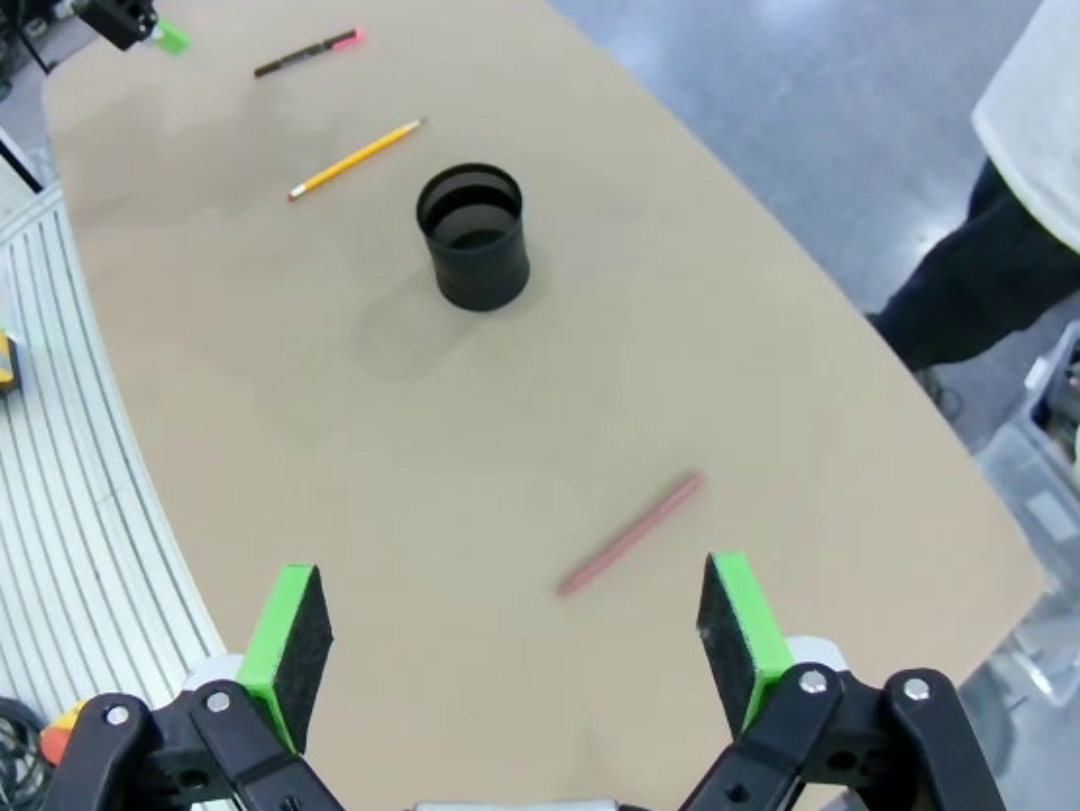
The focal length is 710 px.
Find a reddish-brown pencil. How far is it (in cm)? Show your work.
Position in the image: (629, 534)
Edges: (559, 595), (701, 474)
Size in the image = √((701 − 559)² + (595 − 474)²) = 187 px
Real size ≈ 14.1 cm
Depth = focal length × real size / size in the image = 710 × 14.1 / 187 = 53.5 cm
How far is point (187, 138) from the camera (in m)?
0.712
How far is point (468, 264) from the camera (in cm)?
52.9
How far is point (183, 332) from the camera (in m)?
0.618
